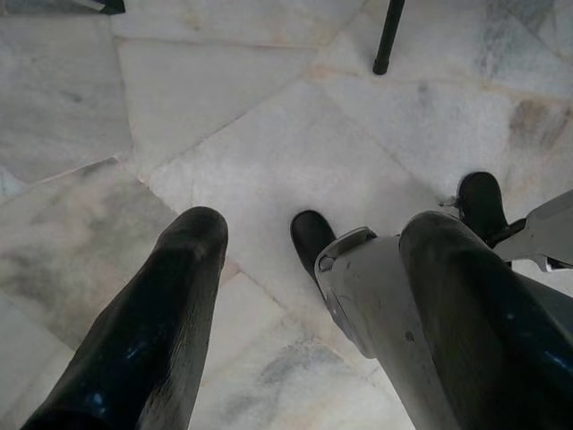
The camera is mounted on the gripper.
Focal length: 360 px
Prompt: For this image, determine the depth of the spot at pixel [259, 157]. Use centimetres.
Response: 56.8 centimetres

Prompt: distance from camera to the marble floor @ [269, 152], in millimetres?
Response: 569 millimetres

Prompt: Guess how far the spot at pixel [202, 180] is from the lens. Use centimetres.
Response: 56.7 centimetres

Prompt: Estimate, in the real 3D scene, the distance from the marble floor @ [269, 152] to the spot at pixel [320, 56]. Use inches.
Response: 6.7 inches

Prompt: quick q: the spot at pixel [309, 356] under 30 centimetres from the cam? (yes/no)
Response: No

